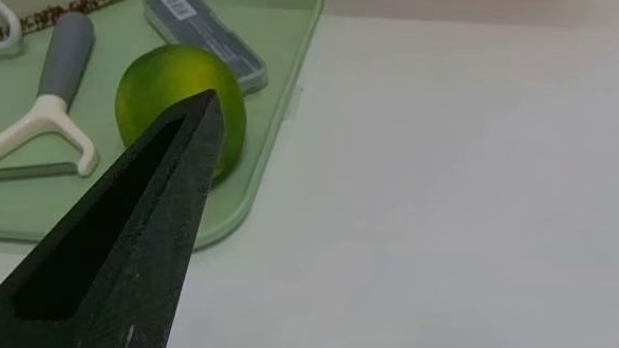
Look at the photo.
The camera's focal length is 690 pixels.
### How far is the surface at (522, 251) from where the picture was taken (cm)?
32.9 cm

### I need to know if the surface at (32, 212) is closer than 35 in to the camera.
yes

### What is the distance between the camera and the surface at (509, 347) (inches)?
11.6 in

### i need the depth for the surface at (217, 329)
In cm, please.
32.1 cm

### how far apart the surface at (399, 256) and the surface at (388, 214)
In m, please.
0.028 m

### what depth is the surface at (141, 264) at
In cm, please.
8.9 cm

